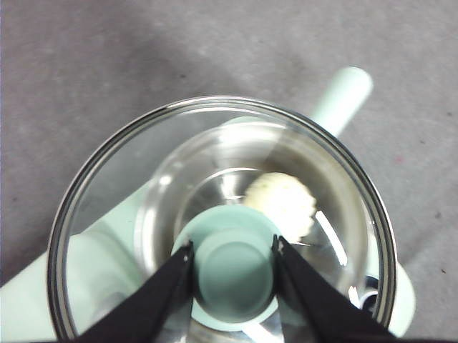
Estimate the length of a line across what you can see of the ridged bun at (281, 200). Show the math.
Real size ~ 3.9 cm
Edge pixels: (256, 180), (312, 225)
Apparent size = sqrt((312 - 256)**2 + (225 - 180)**2) = 72 px
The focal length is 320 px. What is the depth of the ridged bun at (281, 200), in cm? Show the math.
Depth = focal length * real size / apparent size = 320 * 3.9 / 72 = 17.3 cm
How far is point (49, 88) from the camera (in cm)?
36.9
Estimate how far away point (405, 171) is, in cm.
38.2
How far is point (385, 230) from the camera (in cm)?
15.3
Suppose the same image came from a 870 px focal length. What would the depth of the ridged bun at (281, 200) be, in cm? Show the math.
Depth = focal length * real size / apparent size = 870 * 3.9 / 72 = 47.1 cm
